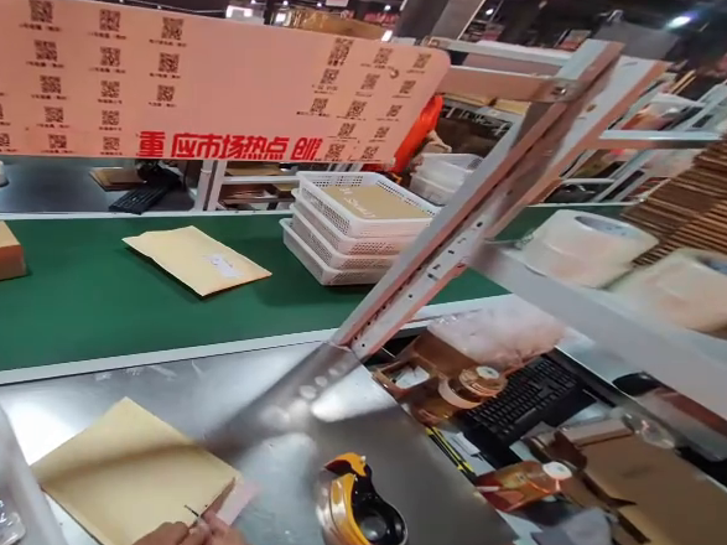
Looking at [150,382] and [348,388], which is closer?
[150,382]

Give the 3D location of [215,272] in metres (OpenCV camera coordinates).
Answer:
(-0.411, -0.006, 1.112)

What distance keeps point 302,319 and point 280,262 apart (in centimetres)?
36.2

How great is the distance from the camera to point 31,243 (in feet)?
3.294

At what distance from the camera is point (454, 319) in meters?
1.154

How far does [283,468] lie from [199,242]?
859 millimetres

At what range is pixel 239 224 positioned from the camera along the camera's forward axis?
1501 mm

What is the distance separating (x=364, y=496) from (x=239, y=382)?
35.2 centimetres

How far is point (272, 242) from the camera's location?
147.8 centimetres

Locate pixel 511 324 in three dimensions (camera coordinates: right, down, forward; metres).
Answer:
(0.344, 0.180, 1.241)

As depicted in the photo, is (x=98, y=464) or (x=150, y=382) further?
(x=150, y=382)

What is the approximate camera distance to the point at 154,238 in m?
1.132

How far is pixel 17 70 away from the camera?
24.6 centimetres

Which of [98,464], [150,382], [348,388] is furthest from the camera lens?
[348,388]

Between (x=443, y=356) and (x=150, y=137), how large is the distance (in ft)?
3.313

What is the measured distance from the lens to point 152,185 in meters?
1.610

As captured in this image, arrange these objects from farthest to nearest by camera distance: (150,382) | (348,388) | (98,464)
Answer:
(348,388) > (150,382) > (98,464)

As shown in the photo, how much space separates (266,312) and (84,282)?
563 mm

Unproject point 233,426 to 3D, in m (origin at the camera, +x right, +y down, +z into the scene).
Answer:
(-0.247, 0.426, 0.768)

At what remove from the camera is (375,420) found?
94.9 cm

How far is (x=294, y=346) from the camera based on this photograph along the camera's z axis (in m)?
1.002

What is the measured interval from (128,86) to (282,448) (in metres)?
0.829
